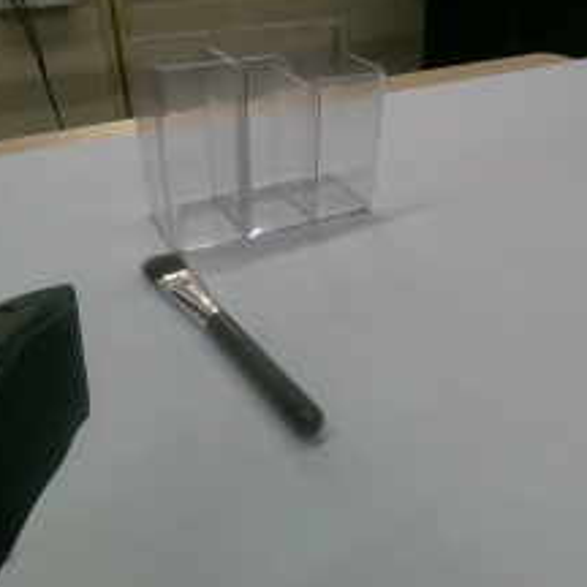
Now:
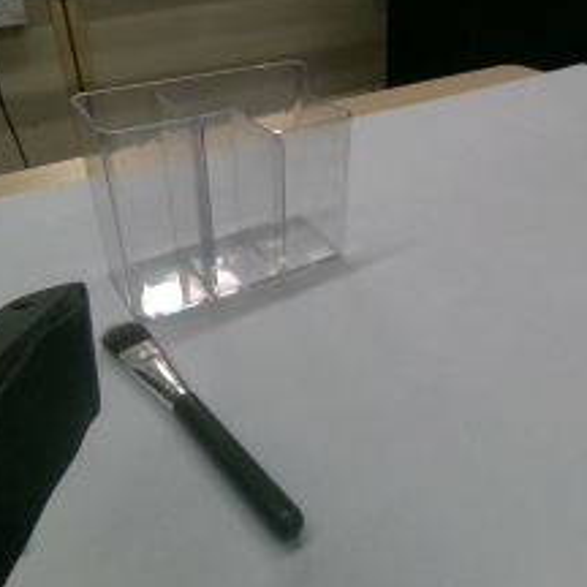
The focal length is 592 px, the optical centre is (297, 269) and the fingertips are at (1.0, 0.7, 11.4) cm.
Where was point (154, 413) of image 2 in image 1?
[188, 330]
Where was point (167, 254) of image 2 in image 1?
[206, 193]
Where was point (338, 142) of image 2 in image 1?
[372, 102]
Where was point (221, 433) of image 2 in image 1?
[251, 346]
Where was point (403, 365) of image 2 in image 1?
[424, 304]
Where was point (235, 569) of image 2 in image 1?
[258, 457]
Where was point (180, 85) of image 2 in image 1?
[227, 37]
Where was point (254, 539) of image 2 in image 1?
[276, 434]
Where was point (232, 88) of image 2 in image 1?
[275, 46]
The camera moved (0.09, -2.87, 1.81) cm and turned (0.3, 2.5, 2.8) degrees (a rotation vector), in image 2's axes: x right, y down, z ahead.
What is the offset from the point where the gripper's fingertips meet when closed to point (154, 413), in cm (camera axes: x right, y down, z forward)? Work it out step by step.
Same point in image 1: (188, 330)
Lens distortion: small
Without the rotation = (188, 330) rotated by (-0.3, -2.5, -2.8) degrees = (164, 340)
Disparity in y = 340 - 413 = -73 px
Pixels from centre = 340 - 269 = 71 px
Depth = (focal length * move down - pixels from centre * move ahead) / disparity = (592 * (-2.87) - 71 * 1.81) / (-73) = (-1699.04 - 128.51) / (-73) = -1827.55 / (-73) = 25.0 cm
Right of the camera = (x - centre x) * depth / focal length = (154 - 297) * 25.0 / 592 = -6.0 cm
Down from the camera = (y - centre y) * depth / focal length = (413 - 269) * 25.0 / 592 = 6.1 cm
Offset = (right, down, depth) - fingertips = (-6.0, 6.1, 25.0) - (1.0, 0.7, 11.4) = (-7.0, 5.4, 13.6) cm
Is that point where the fingertips would close? no
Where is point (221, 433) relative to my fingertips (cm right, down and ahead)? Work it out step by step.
Same point in image 1: (251, 346)
Lens distortion: small
Without the rotation = (251, 346) rotated by (-0.3, -2.5, -2.8) degrees = (229, 352)
Disparity in y = 352 - 433 = -81 px
Pixels from centre = 352 - 269 = 83 px
Depth = (focal length * move down - pixels from centre * move ahead) / disparity = (592 * (-2.87) - 83 * 1.81) / (-81) = (-1699.04 - 150.23) / (-81) = -1849.27 / (-81) = 22.8 cm
Right of the camera = (x - centre x) * depth / focal length = (221 - 297) * 22.8 / 592 = -2.9 cm
Down from the camera = (y - centre y) * depth / focal length = (433 - 269) * 22.8 / 592 = 6.3 cm
Offset = (right, down, depth) - fingertips = (-2.9, 6.3, 22.8) - (1.0, 0.7, 11.4) = (-3.9, 5.6, 11.4) cm
Is that point where the fingertips would close? no
